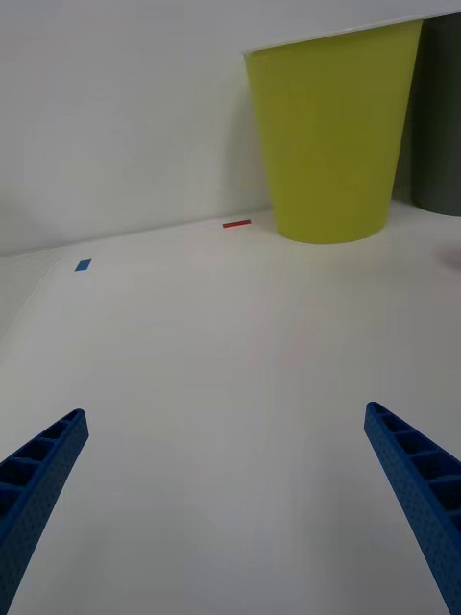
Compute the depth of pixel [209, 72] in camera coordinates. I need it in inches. Its depth is about 20.6 in.
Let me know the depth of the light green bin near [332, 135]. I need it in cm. Its depth is about 41.4 cm.
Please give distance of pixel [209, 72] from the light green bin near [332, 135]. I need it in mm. 227 mm or so.
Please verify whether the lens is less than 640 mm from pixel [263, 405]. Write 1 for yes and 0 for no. 1
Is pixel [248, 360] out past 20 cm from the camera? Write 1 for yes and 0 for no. 1
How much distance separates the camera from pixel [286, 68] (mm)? Roughly 384 mm.
